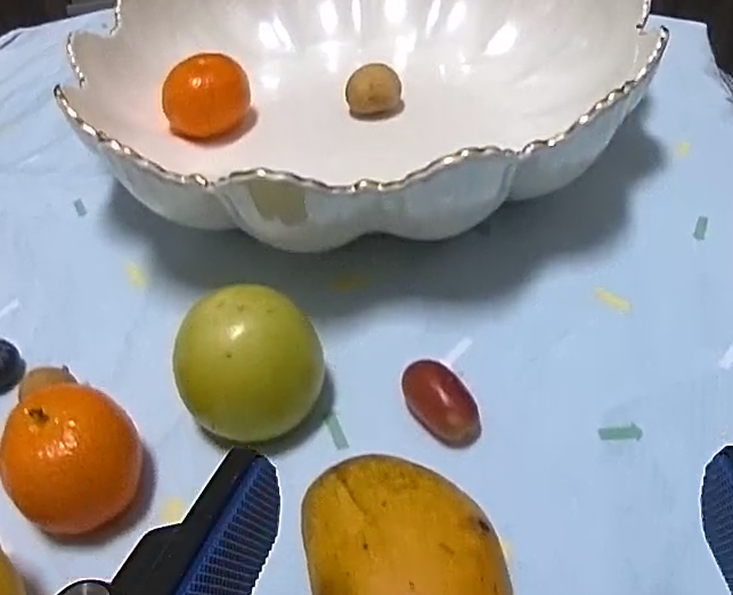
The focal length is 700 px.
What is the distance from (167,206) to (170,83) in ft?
0.34

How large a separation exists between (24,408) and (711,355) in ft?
0.74

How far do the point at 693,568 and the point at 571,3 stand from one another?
0.977 ft

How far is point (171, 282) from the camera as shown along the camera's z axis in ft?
0.94

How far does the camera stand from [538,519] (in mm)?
192

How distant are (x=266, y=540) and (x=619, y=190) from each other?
243 mm

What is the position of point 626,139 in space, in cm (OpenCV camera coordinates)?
(12.6, -7.8, 32.2)

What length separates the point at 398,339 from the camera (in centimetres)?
25.0

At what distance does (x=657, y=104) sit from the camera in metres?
0.34

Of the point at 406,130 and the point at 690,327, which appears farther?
the point at 406,130

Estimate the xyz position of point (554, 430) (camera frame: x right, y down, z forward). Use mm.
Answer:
(58, 42, 213)

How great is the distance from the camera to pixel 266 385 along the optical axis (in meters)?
0.20

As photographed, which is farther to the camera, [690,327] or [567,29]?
[567,29]

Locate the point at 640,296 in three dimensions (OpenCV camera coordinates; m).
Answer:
(0.101, 0.000, 0.248)

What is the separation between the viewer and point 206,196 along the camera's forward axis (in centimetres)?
23.6

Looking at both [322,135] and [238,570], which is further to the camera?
[322,135]

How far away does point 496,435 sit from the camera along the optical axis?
215 millimetres

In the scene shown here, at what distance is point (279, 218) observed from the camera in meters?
0.23

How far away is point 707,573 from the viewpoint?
169 mm

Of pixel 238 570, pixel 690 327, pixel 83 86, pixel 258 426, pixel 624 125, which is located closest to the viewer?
pixel 238 570

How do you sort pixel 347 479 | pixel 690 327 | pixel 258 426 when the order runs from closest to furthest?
pixel 347 479 < pixel 258 426 < pixel 690 327

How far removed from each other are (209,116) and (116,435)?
0.602 ft

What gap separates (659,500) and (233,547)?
142 millimetres
